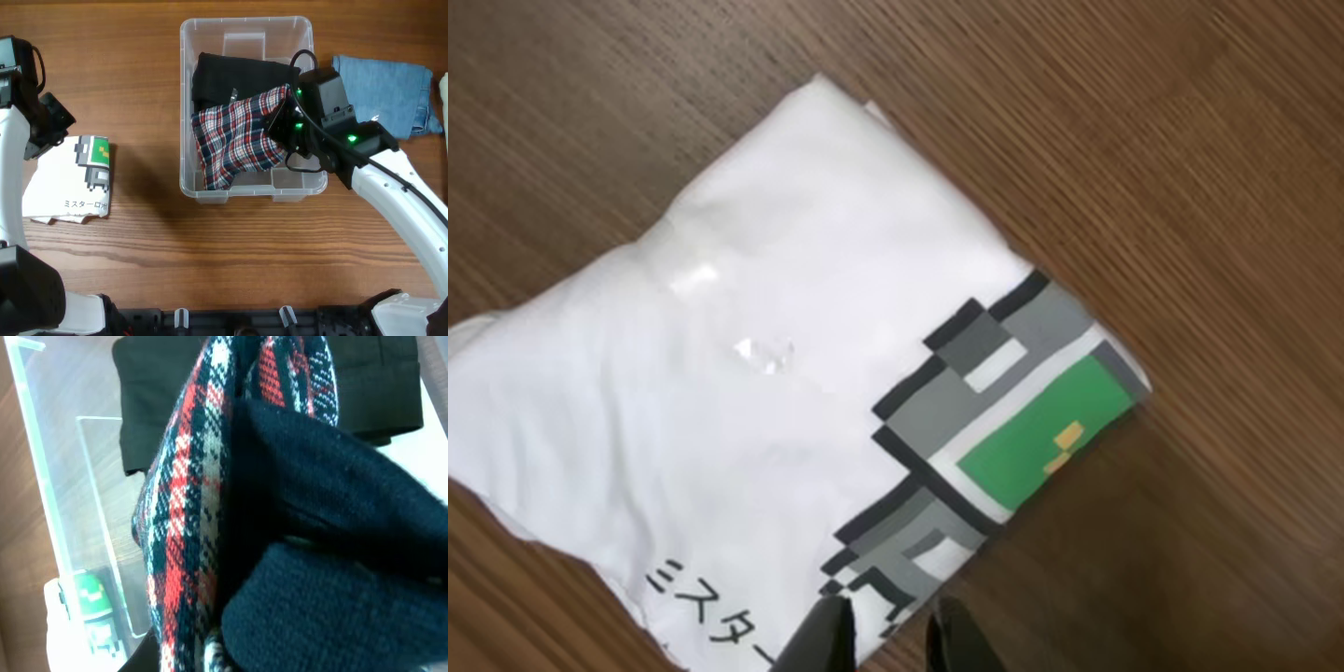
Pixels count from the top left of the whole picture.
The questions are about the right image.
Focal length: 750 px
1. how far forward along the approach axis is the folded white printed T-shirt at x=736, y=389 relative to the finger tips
12.3 cm.
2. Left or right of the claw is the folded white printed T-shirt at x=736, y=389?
Left.
